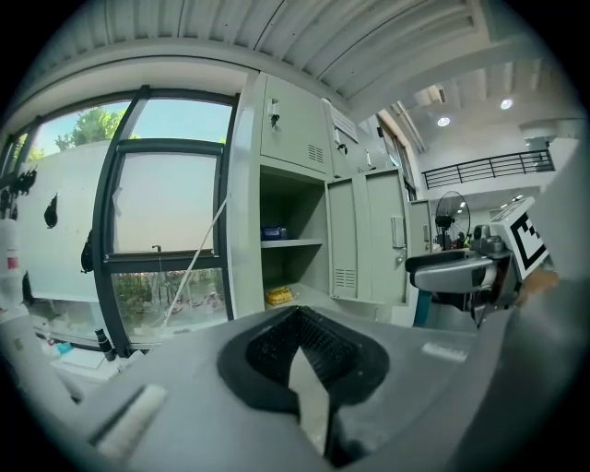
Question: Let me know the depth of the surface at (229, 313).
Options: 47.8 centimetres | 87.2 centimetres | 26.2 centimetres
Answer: 87.2 centimetres

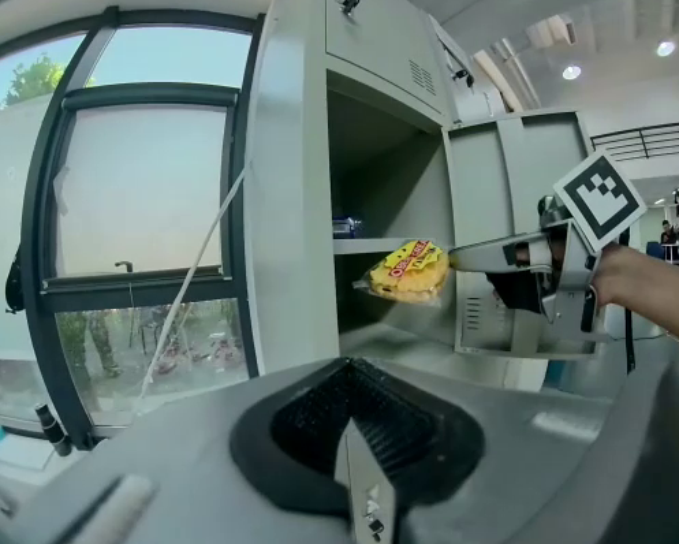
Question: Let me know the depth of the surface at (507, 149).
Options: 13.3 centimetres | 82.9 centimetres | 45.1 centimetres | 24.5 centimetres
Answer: 24.5 centimetres

